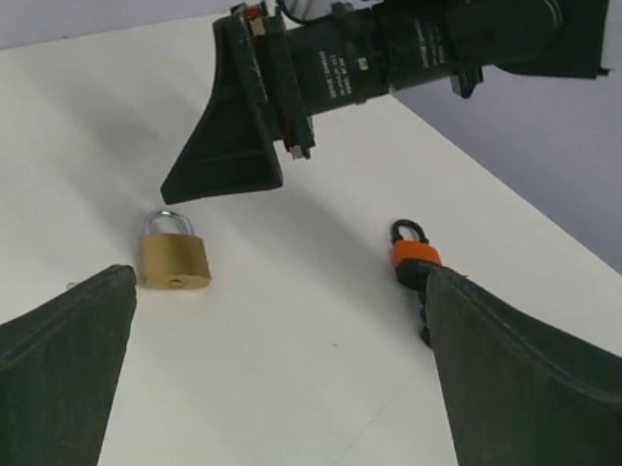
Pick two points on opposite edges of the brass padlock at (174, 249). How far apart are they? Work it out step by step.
True span ≈ 4.6 cm
Opposite edges: (141, 249), (204, 249)
Span in pixels = 204 − 141 = 63 px
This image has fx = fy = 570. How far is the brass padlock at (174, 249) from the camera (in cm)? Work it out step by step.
Depth = focal length × true span ÷ span in pixels = 570 × 4.6 ÷ 63 = 41.6 cm
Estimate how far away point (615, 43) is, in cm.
28.1
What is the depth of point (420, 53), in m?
0.34
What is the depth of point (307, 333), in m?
0.43
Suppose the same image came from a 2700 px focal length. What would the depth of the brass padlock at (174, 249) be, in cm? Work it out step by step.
Depth = focal length × true span ÷ span in pixels = 2700 × 4.6 ÷ 63 = 197.1 cm
